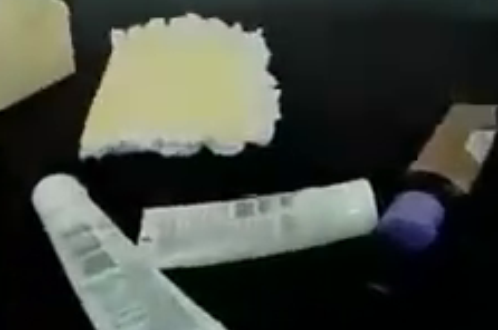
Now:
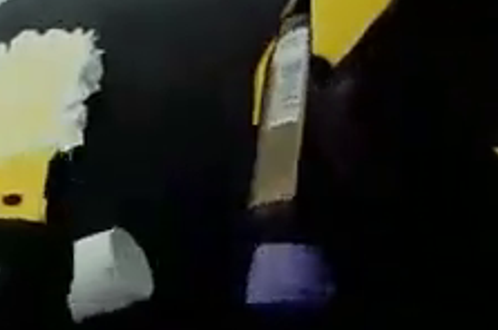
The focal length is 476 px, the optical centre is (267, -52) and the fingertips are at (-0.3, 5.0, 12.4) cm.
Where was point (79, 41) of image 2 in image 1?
[248, 37]
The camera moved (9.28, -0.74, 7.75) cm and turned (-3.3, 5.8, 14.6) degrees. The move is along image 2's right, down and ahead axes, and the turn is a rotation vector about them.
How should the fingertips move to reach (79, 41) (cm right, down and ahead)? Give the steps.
Match in image 1: (248, 37)
Lens distortion: too large to triangulate
Depth ≈ 31.7 cm
Right of the camera ≈ -13.4 cm
Down from the camera ≈ 6.7 cm
Offset = (right, down, depth) − fingertips = (-13.4, 6.7, 31.7) − (-0.3, 5.0, 12.4) = (-13.1, 1.7, 19.3) cm
If I closed now, would that point be between the fingertips? no
